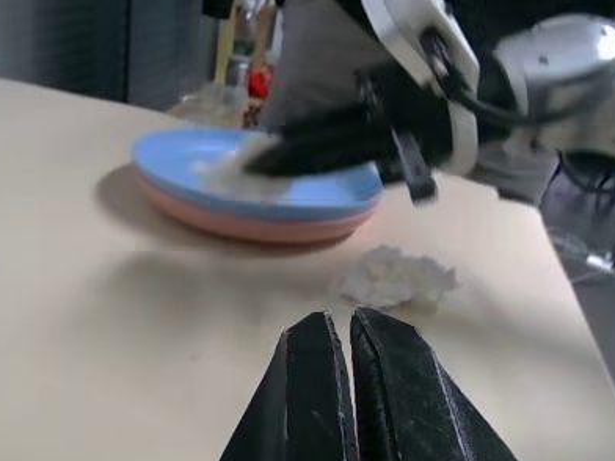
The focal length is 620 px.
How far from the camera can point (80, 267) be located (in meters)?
0.353

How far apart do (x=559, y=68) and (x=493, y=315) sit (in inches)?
5.96

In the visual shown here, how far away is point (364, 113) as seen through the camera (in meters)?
0.342

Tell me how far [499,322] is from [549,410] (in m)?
0.079

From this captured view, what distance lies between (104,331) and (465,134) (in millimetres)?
208

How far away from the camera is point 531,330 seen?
382mm

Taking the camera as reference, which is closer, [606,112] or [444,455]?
[444,455]

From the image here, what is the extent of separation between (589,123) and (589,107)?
0.010 meters

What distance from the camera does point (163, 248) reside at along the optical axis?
389mm

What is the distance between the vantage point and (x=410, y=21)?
0.268 m

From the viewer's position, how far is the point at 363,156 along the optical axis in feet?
1.139

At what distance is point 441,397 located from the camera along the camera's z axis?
0.235 feet

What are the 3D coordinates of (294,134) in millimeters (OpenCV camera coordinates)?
(-7, -54, 355)

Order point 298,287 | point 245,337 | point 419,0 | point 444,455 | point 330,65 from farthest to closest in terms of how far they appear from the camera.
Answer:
point 330,65 > point 298,287 > point 245,337 > point 419,0 > point 444,455

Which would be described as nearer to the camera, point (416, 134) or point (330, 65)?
point (416, 134)

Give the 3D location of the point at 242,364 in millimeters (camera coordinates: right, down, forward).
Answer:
(-32, 65, 298)

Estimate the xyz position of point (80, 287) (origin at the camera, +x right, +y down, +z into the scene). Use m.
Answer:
(-0.124, 0.031, 0.334)

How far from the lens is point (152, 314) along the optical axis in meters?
0.322

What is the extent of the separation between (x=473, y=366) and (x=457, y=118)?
132 mm

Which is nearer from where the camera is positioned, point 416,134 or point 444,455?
point 444,455

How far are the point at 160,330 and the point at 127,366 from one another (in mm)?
34

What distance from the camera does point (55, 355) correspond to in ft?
0.917

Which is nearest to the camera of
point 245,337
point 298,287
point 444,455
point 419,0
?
point 444,455
